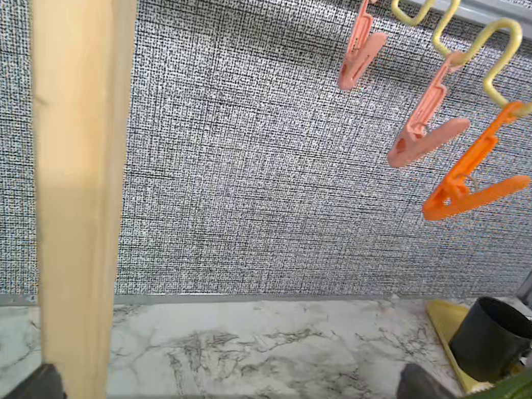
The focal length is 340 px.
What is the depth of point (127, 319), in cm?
47.4
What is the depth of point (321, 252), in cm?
60.5
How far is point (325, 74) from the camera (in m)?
0.472
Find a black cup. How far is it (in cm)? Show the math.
Location: (496, 333)
Edges: (464, 371), (515, 308)
Apparent span = sqrt((515 - 464)^2 + (371 - 308)^2) = 81 px
True span ≈ 11.9 cm
Depth = focal length * true span / apparent span = 340 * 11.9 / 81 = 50.0 cm
